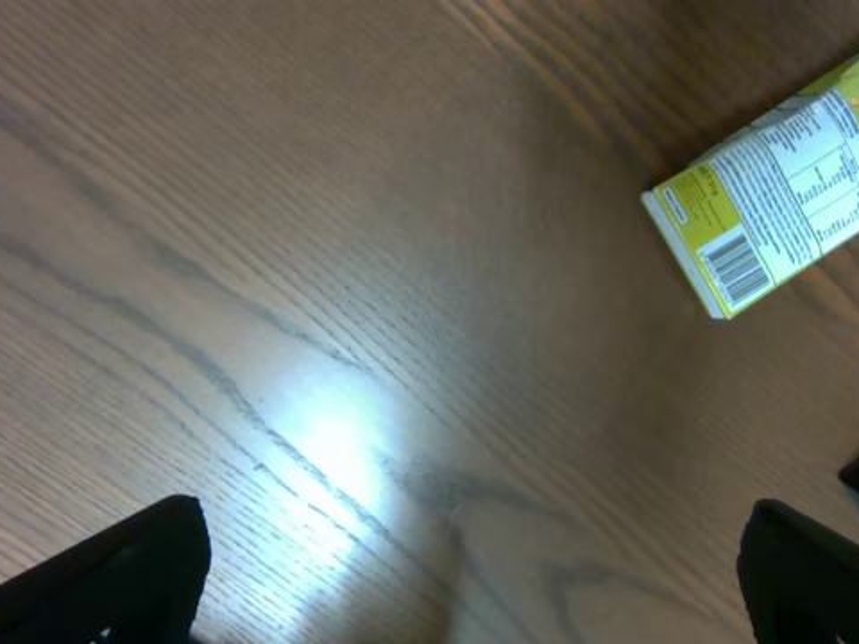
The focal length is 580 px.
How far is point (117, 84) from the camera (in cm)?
31.1
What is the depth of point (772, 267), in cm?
29.4
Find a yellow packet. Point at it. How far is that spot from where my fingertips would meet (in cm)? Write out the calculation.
Where the fingertips would meet: at (463, 529), depth ~ 9.5 cm
Yellow packet: at (852, 149), depth ~ 28.7 cm
Ahead = object depth - fingertip depth = 28.7 - 9.5 = 19.2 cm
Right of the fingertips ~ 19.2 cm
Down from the fingertips ~ -12.1 cm
Distance = sqrt(ahead**2 + right**2 + down**2) = sqrt(19.2**2 + 19.2**2 + (-12.1)**2) = 29.7 cm
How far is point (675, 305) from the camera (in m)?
0.329
